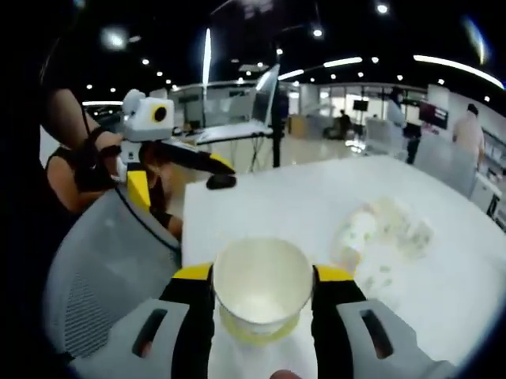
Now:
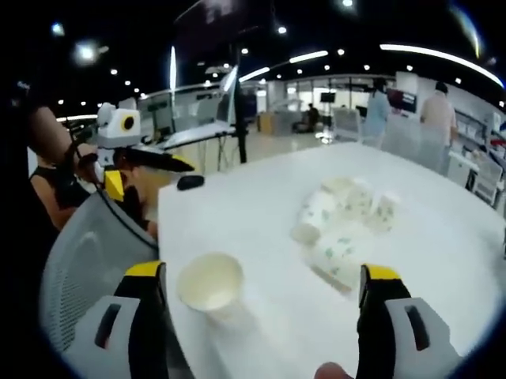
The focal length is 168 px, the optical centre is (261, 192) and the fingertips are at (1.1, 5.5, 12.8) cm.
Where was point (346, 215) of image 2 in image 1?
[385, 239]
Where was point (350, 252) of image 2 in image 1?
[391, 283]
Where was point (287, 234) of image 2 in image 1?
[324, 253]
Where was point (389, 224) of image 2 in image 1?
[424, 251]
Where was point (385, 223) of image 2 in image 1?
[420, 250]
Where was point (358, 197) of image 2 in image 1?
[398, 220]
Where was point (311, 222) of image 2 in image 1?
[354, 245]
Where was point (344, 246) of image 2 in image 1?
[384, 276]
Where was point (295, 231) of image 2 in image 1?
[335, 253]
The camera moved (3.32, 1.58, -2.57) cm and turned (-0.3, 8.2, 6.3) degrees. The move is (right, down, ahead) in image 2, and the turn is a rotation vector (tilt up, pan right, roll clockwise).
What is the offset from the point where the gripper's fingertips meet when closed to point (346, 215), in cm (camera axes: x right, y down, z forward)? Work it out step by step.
Same point in image 1: (385, 239)
Lens distortion: too large to triangulate
Depth by eye ~ 32.8 cm
Right of the camera ~ 18.4 cm
Down from the camera ~ 5.2 cm
Offset = (right, down, depth) - fingertips = (18.4, 5.2, 32.8) - (1.1, 5.5, 12.8) = (17.3, -0.3, 20.0) cm
Between the fingers? no
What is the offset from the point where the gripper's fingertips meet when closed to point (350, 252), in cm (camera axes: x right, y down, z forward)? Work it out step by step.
Same point in image 1: (391, 283)
Lens distortion: too large to triangulate
Depth by eye ~ 18.4 cm
Right of the camera ~ 11.5 cm
Down from the camera ~ 7.8 cm
Offset = (right, down, depth) - fingertips = (11.5, 7.8, 18.4) - (1.1, 5.5, 12.8) = (10.4, 2.3, 5.6) cm
Between the fingers? no
